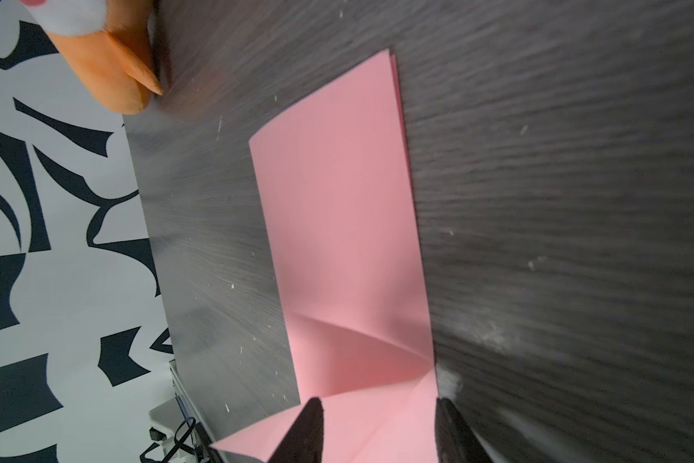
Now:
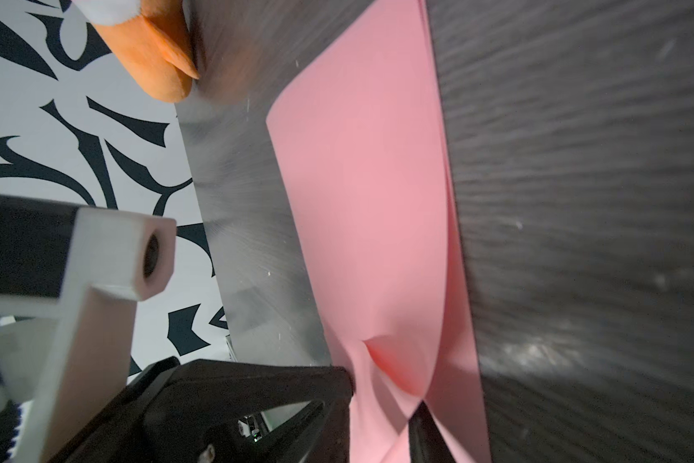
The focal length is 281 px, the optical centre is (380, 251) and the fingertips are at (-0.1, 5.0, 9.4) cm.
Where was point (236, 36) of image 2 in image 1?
[211, 63]
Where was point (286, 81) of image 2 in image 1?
[267, 114]
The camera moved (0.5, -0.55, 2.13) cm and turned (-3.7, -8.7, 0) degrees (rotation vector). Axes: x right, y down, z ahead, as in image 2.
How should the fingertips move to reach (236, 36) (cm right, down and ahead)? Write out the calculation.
Same point in image 1: (211, 63)
Lens distortion: small
With the camera's turn undone = (211, 63) rotated by (3.7, 8.7, 0) degrees = (259, 51)
Disparity in x = 259 − 236 = 23 px
Pixels from centre = 259 − 380 = -121 px
Depth = (focal length × move right − pixels from centre × move ahead) ÷ disparity = (281 × 0.5 − (-121) × 2.13) ÷ 23 = (140.5 − (-257.73)) ÷ 23 = 398.23 ÷ 23 = 17.3 cm
Right of the camera ≈ -8.9 cm
Down from the camera ≈ -12.4 cm
Offset = (right, down, depth) − fingertips = (-8.9, -12.4, 17.3) − (-0.1, 5.0, 9.4) = (-8.8, -17.4, 7.9) cm
Between the fingers? no
